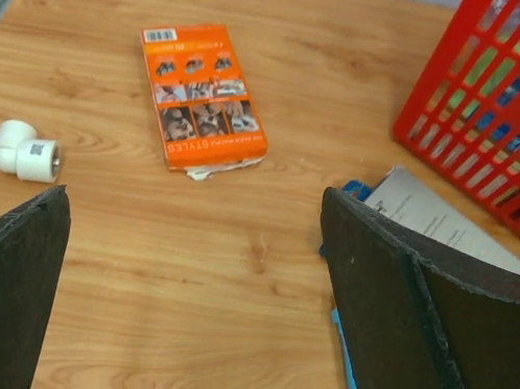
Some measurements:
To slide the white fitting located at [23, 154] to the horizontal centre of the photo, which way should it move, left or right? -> right
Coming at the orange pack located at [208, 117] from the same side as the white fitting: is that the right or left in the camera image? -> left
